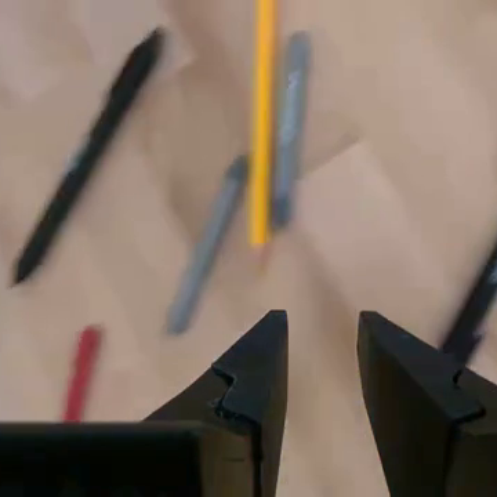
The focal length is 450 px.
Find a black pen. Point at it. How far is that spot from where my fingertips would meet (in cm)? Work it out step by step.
Where the fingertips would meet: pixel (330, 328), depth ~ 10.9 cm
Black pen: pixel (140, 64), depth ~ 21.6 cm
Ahead = object depth - fingertip depth = 21.6 - 10.9 = 10.7 cm
Right of the fingertips ~ -8.1 cm
Down from the fingertips ~ -10.9 cm
Straight-line distance = sqrt(ahead**2 + right**2 + down**2) = sqrt(10.7**2 + (-8.1)**2 + (-10.9)**2) = 17.3 cm
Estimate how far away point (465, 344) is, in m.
0.181
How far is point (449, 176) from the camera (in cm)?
19.0
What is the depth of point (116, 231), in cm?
21.9
